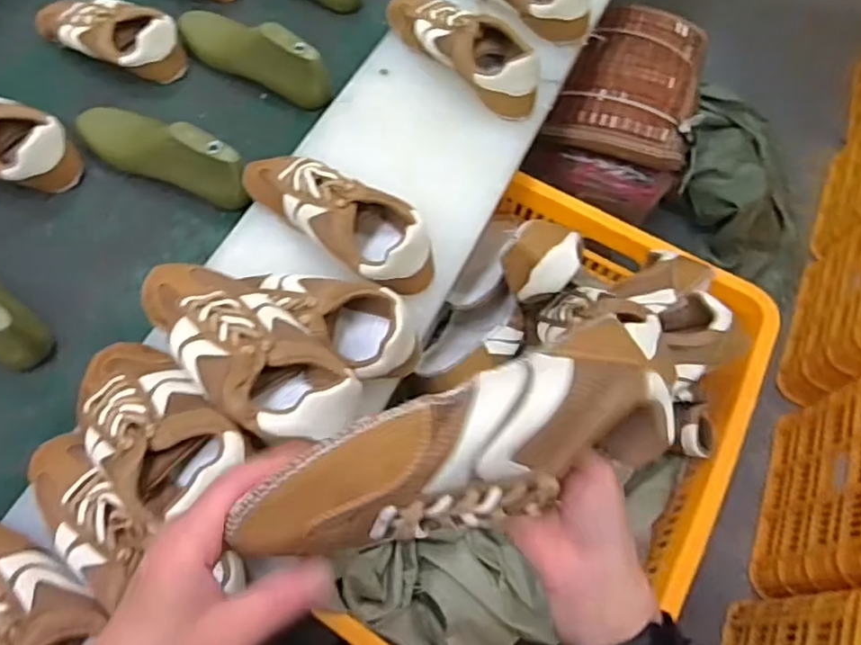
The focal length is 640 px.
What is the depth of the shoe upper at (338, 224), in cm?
67.4
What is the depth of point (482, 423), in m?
0.276
